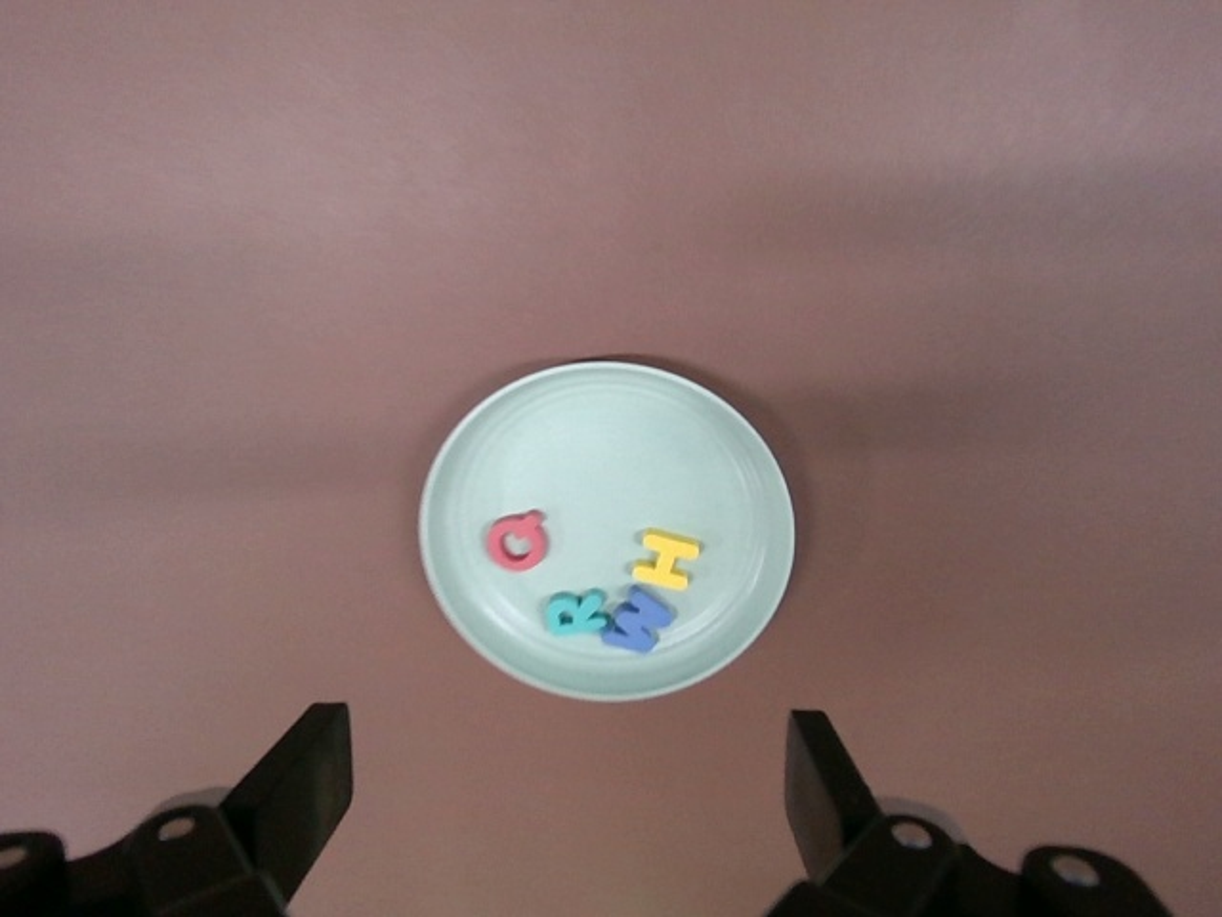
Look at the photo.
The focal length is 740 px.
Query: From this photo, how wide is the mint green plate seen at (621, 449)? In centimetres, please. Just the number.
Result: 19.9
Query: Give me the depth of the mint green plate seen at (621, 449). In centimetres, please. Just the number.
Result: 40.1
